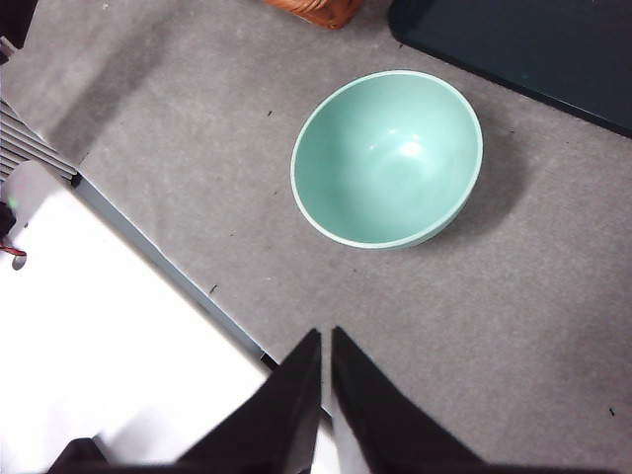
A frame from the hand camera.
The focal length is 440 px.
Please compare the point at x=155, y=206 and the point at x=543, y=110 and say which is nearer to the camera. The point at x=543, y=110.
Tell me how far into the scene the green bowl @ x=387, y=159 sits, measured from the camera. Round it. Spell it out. Thirty-three centimetres.
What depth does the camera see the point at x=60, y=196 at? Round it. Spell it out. Forty-five centimetres.
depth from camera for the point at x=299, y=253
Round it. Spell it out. Thirty-four centimetres.
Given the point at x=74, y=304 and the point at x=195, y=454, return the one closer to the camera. The point at x=195, y=454.
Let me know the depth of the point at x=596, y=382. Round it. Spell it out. Twenty-five centimetres.
